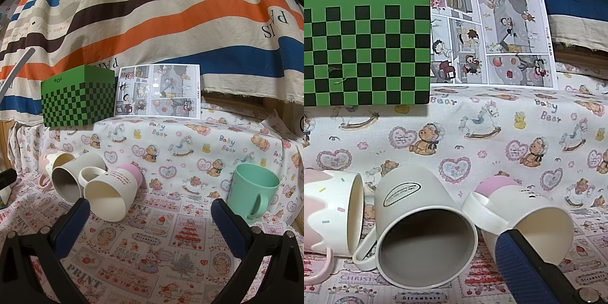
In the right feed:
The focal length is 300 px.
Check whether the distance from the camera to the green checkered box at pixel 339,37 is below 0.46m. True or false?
True
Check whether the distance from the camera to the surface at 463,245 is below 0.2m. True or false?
False
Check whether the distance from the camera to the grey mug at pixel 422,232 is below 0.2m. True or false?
False
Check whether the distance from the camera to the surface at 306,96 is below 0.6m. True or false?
True
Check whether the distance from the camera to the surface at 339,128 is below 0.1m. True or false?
False
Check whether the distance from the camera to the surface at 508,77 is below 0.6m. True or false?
True
